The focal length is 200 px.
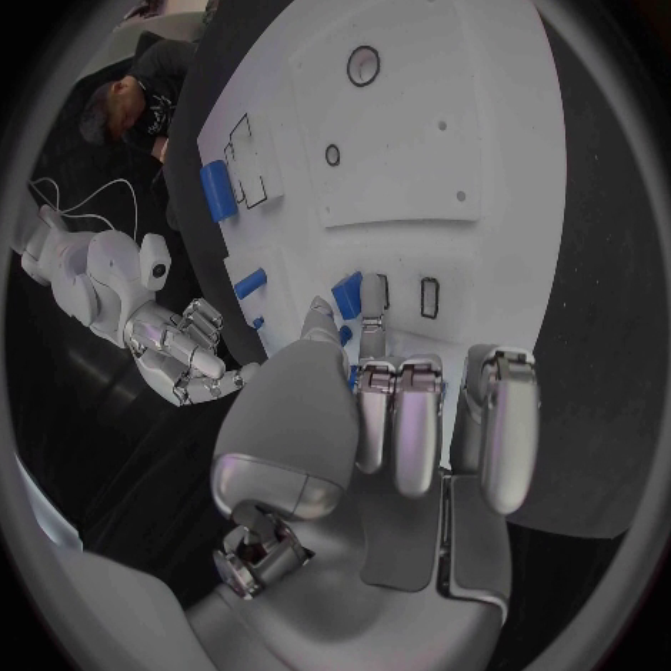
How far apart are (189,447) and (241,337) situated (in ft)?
2.550

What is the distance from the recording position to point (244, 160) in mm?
145

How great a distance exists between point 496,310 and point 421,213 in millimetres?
70

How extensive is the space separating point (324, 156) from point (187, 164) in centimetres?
36.7

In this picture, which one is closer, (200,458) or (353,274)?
(353,274)

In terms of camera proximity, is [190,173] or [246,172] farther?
[190,173]

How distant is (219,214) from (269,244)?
74mm

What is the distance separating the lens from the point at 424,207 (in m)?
0.095

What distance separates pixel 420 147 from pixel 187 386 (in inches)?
10.37

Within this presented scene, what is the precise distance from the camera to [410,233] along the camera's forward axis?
0.377ft

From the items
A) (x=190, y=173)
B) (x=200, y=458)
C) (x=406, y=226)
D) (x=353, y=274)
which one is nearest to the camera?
(x=406, y=226)

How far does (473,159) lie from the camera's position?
67 mm

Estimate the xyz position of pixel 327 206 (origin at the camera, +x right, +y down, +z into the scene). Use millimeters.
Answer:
(-6, -77, 133)

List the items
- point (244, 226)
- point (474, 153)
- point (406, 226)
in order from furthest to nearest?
1. point (244, 226)
2. point (406, 226)
3. point (474, 153)

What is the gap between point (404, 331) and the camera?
15.5 cm

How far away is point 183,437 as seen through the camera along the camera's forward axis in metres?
0.822

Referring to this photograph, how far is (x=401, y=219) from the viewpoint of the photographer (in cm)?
10.6

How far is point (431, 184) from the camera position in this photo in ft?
0.283

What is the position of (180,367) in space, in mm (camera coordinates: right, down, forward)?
(-176, 29, 178)

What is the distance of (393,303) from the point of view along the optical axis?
14.0 centimetres

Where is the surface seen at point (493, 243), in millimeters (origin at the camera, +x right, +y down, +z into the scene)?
(90, -43, 85)

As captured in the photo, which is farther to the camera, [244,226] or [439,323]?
[244,226]
